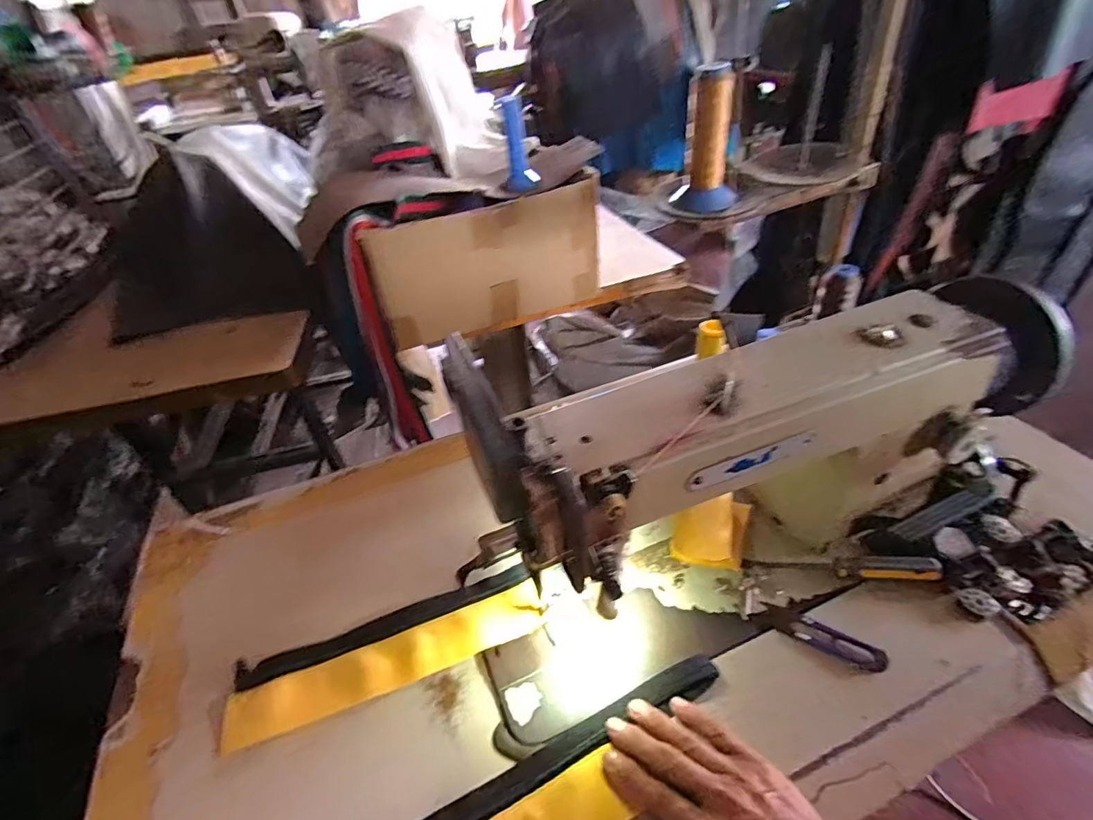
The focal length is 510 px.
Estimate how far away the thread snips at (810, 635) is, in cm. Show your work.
Edge pixels: (756, 613), (887, 669)
Actual size parallel to the image plane ≈ 12.2 cm
Size in the image = √((887 - 756)² + (669 - 613)²) = 142 px
Depth = focal length · actual size / size in the image = 510 · 12.2 / 142 = 43.8 cm
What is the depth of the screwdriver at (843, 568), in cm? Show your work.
Edge pixels: (742, 563), (943, 570)
Actual size parallel to the image plane ≈ 18.7 cm
Size in the image = √((943 - 742)² + (570 - 563)²) = 201 px
Depth = focal length · actual size / size in the image = 510 · 18.7 / 201 = 47.4 cm
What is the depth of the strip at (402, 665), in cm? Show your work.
Edge pixels: (220, 728), (548, 601)
Actual size parallel to the image plane ≈ 31.8 cm
Size in the image = √((548 - 220)² + (728 - 601)²) = 352 px
Depth = focal length · actual size / size in the image = 510 · 31.8 / 352 = 46.1 cm
